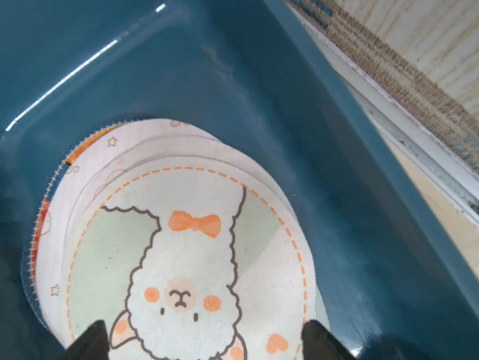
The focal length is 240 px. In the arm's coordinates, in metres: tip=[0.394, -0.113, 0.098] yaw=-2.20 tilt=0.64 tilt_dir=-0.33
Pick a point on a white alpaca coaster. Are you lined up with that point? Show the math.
White alpaca coaster: pixel (192, 266)
Going straight down, the gripper lands at: (229, 297)
Error right in the picture ~ -0.026 m
Error up in the picture ~ 0.018 m
Picture right, in the arm's axes = (cos(yaw), sin(yaw)) = (cos(-2.20), sin(-2.20)) = (-0.589, -0.808)
Picture up, in the arm's axes = (-sin(yaw), cos(yaw)) = (0.808, -0.589)
Move = error right * picture right + error up * picture up = -0.026 * (-0.589, -0.808) + 0.018 * (0.808, -0.589) = (0.030, 0.010) m
New position = tip + move = (0.394, -0.113) + (0.030, 0.010) = (0.424, -0.103) m
Distance to move = sqrt(0.030**2 + 0.010**2) = 0.032 m
Lined up (within 0.02 m)? 0.032 >= 0.02, so no
